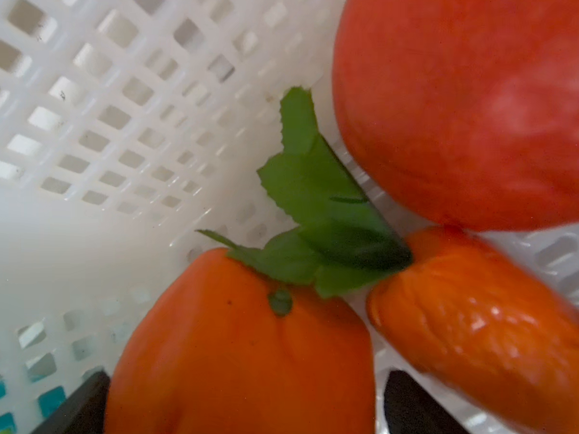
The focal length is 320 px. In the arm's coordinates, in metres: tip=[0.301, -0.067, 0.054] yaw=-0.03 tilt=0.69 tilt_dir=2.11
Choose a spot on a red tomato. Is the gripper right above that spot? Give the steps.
Red tomato: at (515, 72)
Spot straight below the gripper: (247, 389)
Gap right in the image ≈ 0.059 m
Gap up in the image ≈ 0.065 m
Image right, in the arm's axes = (cos(yaw), sin(yaw)) = (cos(-0.03), sin(-0.03)) = (1.000, -0.030)
Image up, in the arm's axes = (-sin(yaw), cos(yaw)) = (0.030, 1.000)
Move = gap right × image right + gap up × image up = 0.059 × (1.000, -0.030) + 0.065 × (0.030, 1.000) = (0.061, 0.063) m
Target = tip + move = (0.301, -0.067) + (0.061, 0.063) = (0.362, -0.004) m
Length of the move = √(0.061² + 0.063²) = 0.088 m
Lined up (within 0.02 m)? 0.088 ≥ 0.02, so no
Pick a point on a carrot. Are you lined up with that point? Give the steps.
Carrot: at (474, 322)
Spot straight below the gripper: (247, 389)
Gap right in the image ≈ 0.056 m
Gap up in the image ≈ 0.023 m
Image right, in the arm's axes = (cos(yaw), sin(yaw)) = (cos(-0.03), sin(-0.03)) = (1.000, -0.030)
Image up, in the arm's axes = (-sin(yaw), cos(yaw)) = (0.030, 1.000)
Move = gap right × image right + gap up × image up = 0.056 × (1.000, -0.030) + 0.023 × (0.030, 1.000) = (0.057, 0.021) m
Target = tip + move = (0.301, -0.067) + (0.057, 0.021) = (0.358, -0.046) m
Length of the move = √(0.057² + 0.021²) = 0.061 m
Lined up (within 0.02 m)? 0.061 ≥ 0.02, so no
